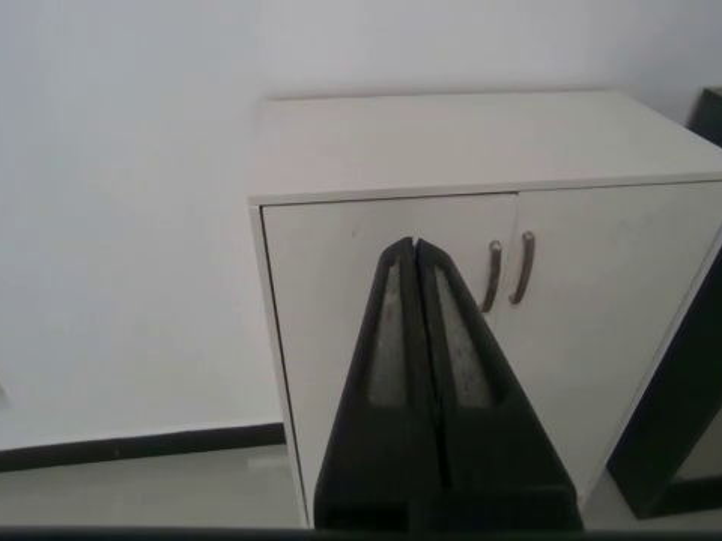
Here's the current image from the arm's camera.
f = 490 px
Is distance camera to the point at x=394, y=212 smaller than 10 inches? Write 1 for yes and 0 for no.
0
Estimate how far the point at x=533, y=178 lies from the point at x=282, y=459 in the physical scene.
32 inches
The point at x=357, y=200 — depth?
17 inches
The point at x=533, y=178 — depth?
17 inches
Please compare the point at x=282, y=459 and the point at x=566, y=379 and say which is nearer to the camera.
the point at x=566, y=379
